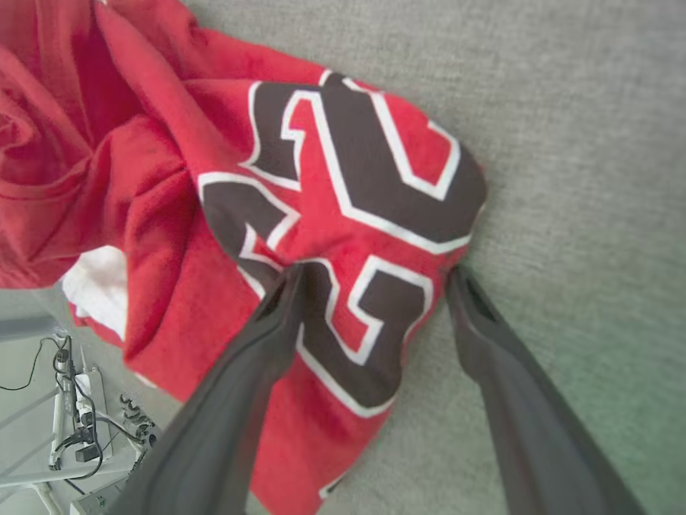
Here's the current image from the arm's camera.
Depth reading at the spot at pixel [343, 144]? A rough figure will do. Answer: about 99 millimetres
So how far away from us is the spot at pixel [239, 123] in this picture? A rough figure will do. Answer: about 122 millimetres
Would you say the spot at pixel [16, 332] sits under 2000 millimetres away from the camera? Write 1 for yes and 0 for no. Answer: 1
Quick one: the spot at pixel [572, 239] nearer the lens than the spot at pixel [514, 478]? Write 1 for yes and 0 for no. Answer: 0
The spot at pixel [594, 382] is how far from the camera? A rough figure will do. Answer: about 85 millimetres
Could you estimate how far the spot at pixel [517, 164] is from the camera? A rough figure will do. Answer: about 91 millimetres
